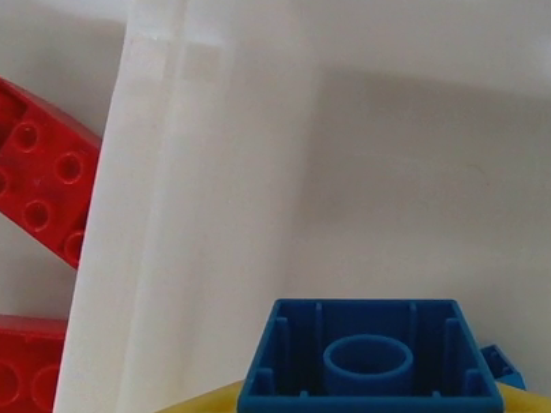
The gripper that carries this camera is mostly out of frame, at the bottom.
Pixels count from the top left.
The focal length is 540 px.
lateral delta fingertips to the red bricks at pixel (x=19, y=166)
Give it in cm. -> 9.6 centimeters left
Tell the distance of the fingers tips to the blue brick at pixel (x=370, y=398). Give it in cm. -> 3.2 centimeters
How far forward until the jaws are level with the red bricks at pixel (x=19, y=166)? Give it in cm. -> 7.4 centimeters
